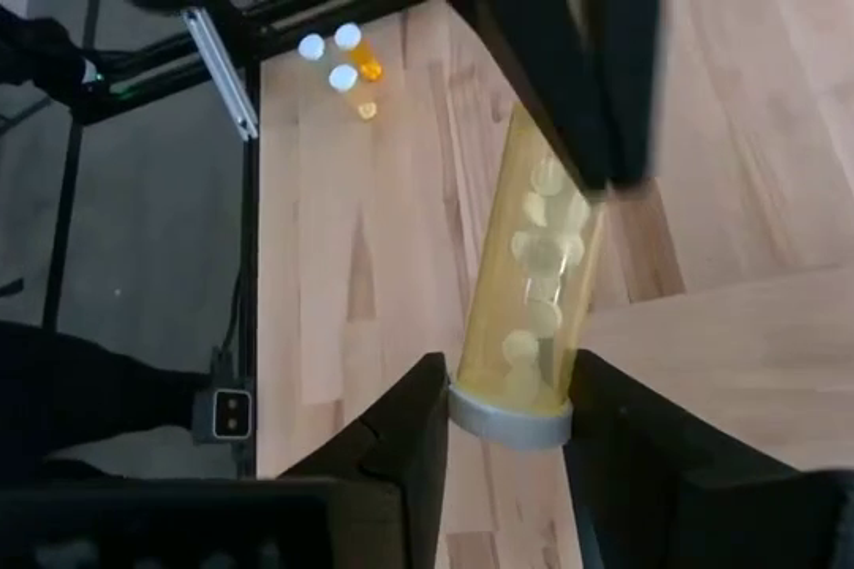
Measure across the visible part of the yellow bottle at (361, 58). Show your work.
Physical span ≈ 6.2 cm
Edge pixels: (342, 28), (374, 80)
Apparent span = sqrt((374 - 342)^2 + (80 - 28)^2) = 61 px
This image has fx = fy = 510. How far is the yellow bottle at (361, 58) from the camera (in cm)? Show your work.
Depth = focal length * physical span / apparent span = 510 * 6.2 / 61 = 51.8 cm
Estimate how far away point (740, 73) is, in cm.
43.9
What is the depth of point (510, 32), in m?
0.083
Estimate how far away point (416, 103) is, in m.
0.536
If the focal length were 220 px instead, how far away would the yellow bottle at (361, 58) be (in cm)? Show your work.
Depth = focal length * physical span / apparent span = 220 * 6.2 / 61 = 22.4 cm
